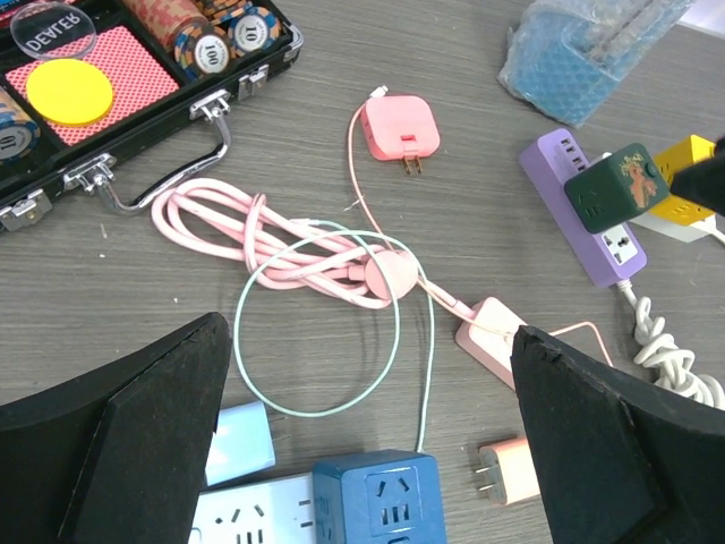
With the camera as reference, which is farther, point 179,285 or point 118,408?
point 179,285

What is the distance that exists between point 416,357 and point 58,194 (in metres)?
0.27

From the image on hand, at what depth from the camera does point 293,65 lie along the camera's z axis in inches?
17.01

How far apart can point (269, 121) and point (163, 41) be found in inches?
3.68

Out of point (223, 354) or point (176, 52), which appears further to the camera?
point (176, 52)

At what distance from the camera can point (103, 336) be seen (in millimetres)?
321

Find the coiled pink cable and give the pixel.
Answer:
(287, 244)

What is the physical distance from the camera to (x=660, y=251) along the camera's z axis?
0.52 metres

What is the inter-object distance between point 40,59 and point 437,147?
12.38 inches

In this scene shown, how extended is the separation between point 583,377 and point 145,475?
0.289 ft

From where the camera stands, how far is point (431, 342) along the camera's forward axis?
1.271 ft

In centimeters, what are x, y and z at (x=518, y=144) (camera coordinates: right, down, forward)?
(16.0, -13.0, 49.5)

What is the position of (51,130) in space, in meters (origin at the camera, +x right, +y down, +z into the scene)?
(-0.203, -0.092, 0.326)

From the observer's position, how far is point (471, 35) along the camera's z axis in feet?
1.70

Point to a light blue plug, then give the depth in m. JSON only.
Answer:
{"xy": [241, 436], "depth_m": 0.304}

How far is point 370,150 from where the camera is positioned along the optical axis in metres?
0.43

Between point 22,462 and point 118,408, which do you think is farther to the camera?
point 118,408

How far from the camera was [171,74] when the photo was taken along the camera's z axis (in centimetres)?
37.0

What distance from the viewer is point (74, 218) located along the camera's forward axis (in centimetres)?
33.6
